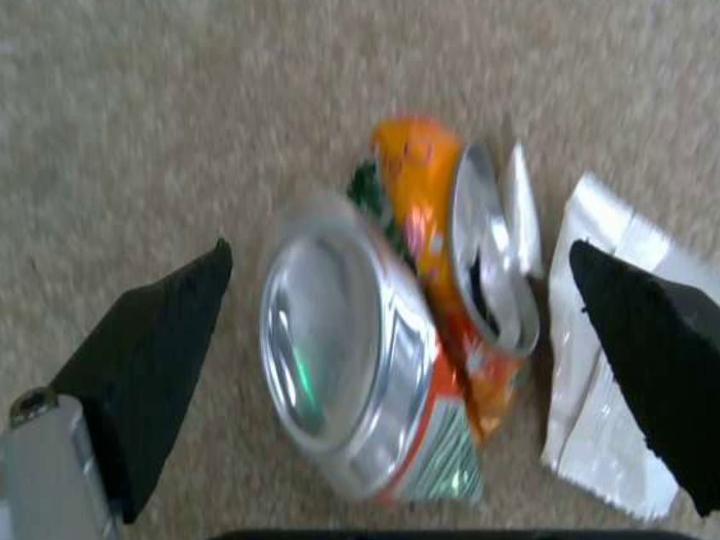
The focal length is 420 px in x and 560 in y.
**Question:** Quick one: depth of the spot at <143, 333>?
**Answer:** About 8.0 centimeters

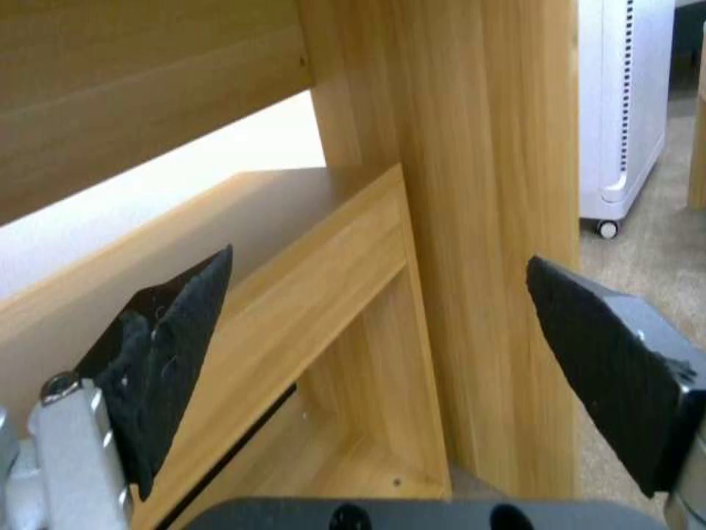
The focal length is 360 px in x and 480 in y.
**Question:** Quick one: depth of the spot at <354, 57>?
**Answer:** About 49.1 centimeters

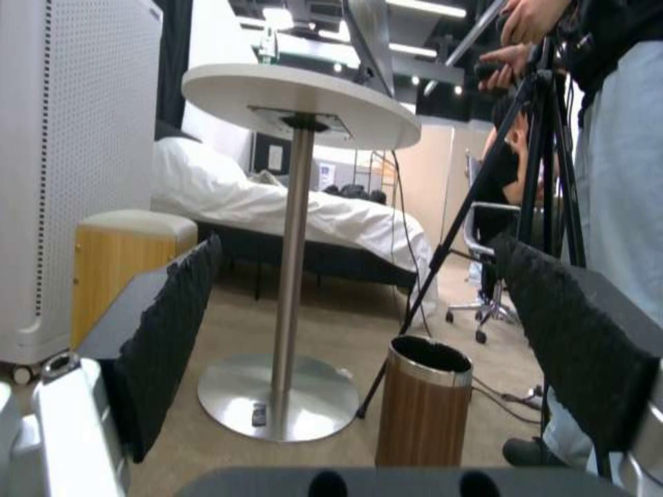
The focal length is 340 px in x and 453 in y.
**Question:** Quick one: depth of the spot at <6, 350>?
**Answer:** About 91.9 centimeters

